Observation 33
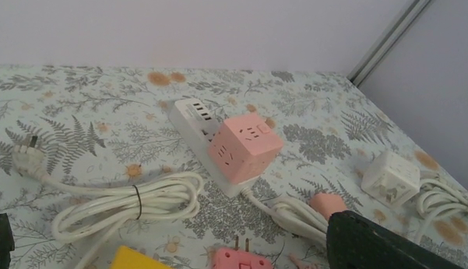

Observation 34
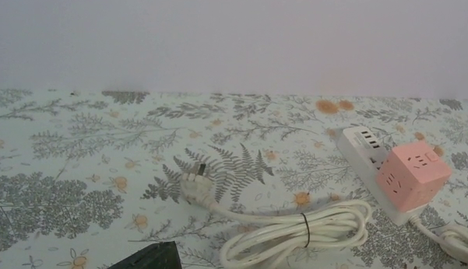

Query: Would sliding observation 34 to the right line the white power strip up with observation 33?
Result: No.
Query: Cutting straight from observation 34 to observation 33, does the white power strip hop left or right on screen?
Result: Left.
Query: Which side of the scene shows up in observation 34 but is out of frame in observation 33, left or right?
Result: Left.
